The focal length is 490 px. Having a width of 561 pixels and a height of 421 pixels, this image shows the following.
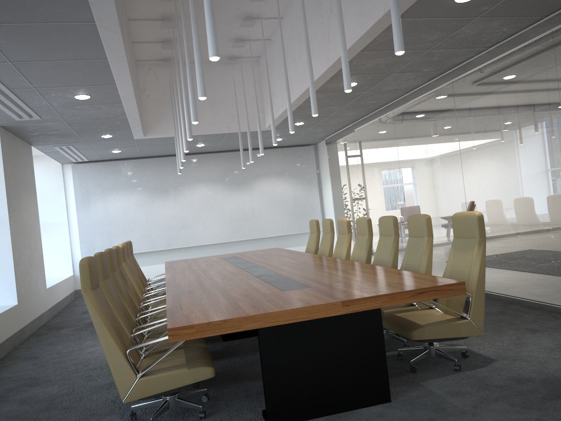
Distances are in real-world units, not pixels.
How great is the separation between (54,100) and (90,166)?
6.20 meters

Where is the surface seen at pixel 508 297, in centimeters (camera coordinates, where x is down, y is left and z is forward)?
(122, -319, 680)

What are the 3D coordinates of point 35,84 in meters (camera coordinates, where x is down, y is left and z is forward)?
(-1.56, 3.02, 5.99)

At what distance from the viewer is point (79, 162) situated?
502 inches

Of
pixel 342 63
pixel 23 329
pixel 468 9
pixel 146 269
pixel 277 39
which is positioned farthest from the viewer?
pixel 146 269

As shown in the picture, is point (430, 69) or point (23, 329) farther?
point (23, 329)

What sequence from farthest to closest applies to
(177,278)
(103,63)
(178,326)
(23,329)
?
(23,329)
(177,278)
(103,63)
(178,326)

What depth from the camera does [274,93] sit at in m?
9.62

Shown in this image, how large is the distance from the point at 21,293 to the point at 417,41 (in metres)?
7.24

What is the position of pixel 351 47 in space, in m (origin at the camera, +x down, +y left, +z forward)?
(-1.97, -0.87, 5.88)

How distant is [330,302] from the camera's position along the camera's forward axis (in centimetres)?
357

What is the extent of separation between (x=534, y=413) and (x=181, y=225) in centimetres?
1078

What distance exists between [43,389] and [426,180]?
6598 mm

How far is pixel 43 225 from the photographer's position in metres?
12.5

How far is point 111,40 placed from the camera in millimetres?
4867

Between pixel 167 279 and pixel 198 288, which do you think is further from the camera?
pixel 167 279

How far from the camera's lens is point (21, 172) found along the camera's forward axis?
29.0 ft

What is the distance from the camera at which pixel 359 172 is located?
449 inches

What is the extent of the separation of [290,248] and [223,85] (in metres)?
5.40

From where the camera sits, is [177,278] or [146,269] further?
[146,269]

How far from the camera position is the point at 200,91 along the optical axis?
4109 millimetres

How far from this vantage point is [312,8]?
275 inches

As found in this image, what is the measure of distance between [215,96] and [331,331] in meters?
7.76
